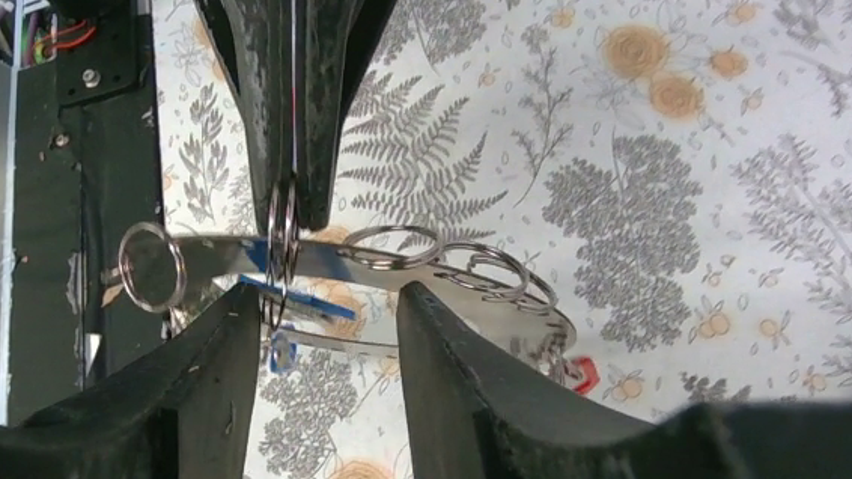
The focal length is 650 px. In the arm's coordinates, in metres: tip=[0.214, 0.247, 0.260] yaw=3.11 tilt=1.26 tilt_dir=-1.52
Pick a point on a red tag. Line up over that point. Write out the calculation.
Red tag: pixel (584, 374)
Where the gripper would land: (437, 400)
Error right in the image ~ 0.083 m
Error up in the image ~ 0.012 m
Image right, in the arm's axes = (cos(yaw), sin(yaw)) = (cos(3.11), sin(3.11)) = (-1.000, 0.032)
Image up, in the arm's axes = (-sin(yaw), cos(yaw)) = (-0.032, -1.000)
Move = error right * image right + error up * image up = 0.083 * (-1.000, 0.032) + 0.012 * (-0.032, -1.000) = (-0.083, -0.009) m
New position = tip + move = (0.214, 0.247) + (-0.083, -0.009) = (0.131, 0.238) m
Length of the move = sqrt((-0.083)**2 + (-0.009)**2) = 0.083 m
Lined up to begin with (within 0.02 m)? 0.083 >= 0.02, so no
